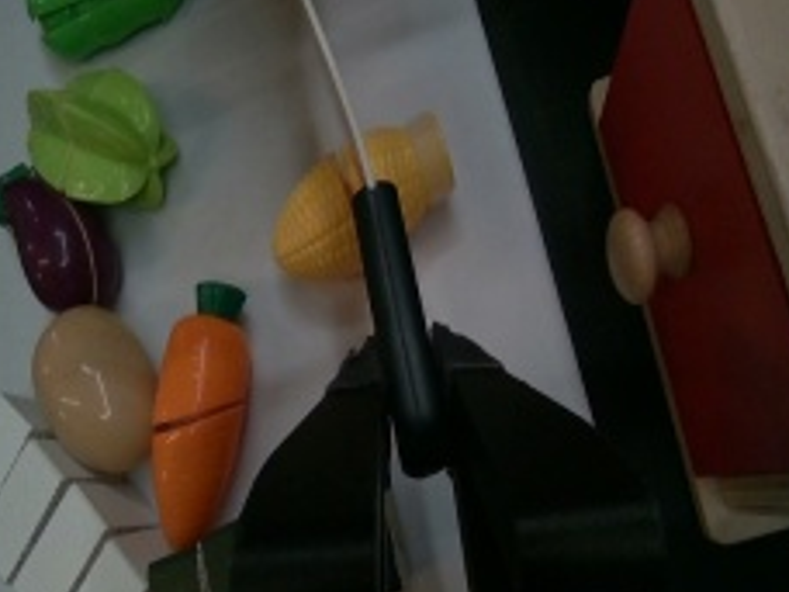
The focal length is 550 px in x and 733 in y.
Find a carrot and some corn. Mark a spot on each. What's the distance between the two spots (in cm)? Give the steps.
Carrot: at (202, 392), depth ≈ 20.9 cm
Corn: at (316, 237), depth ≈ 20.6 cm
Difference across the image ≈ 6.3 cm
Depth difference = 20.9 - 20.6 = 0.3 cm
Distance = sqrt(difference across the image^2 + depth difference^2) = sqrt(6.3^2 + 0.3^2) = 6.3 cm
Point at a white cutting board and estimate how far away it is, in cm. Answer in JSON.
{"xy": [237, 77], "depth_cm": 26.8}
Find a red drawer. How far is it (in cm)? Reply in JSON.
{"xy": [745, 399], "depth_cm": 15.4}
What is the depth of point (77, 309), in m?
0.22
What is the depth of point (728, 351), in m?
0.16
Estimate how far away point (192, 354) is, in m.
0.21
